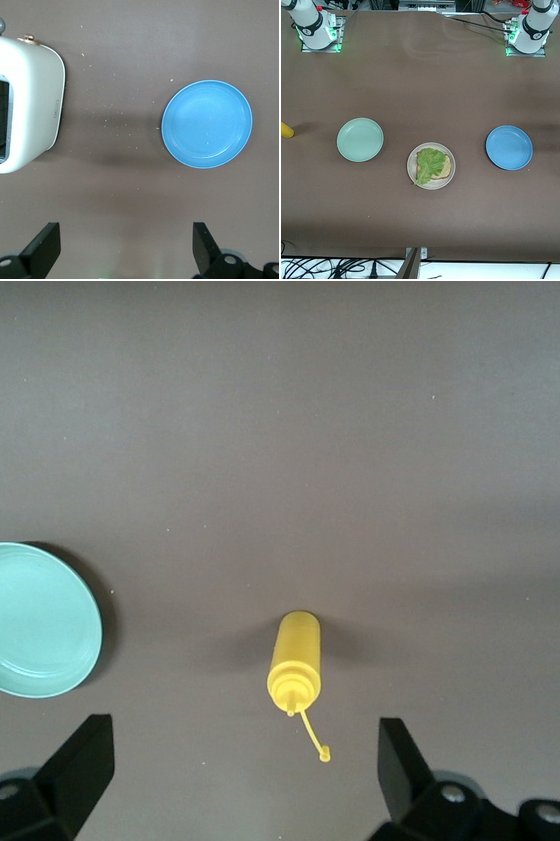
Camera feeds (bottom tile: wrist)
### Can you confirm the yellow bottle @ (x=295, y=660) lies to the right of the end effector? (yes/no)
Yes

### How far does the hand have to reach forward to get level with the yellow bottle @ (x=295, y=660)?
23.5 cm

